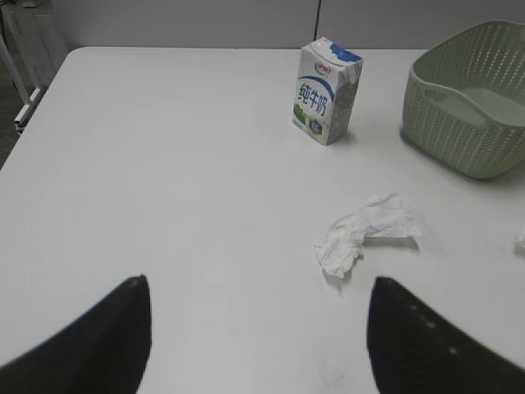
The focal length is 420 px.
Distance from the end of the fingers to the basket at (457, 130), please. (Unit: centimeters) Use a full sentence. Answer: Right now, the basket is 41.6 cm from the gripper tips.
